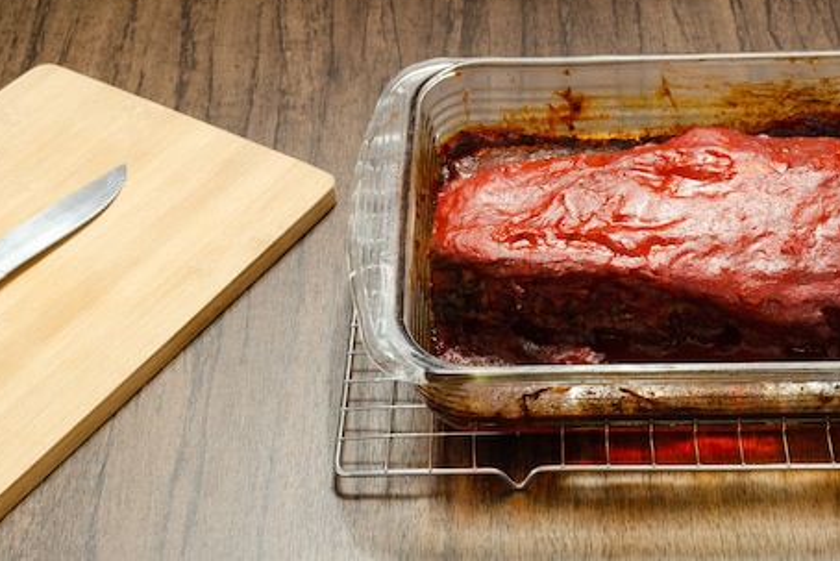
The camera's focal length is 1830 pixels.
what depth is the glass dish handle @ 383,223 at Depth: 82.6 cm.
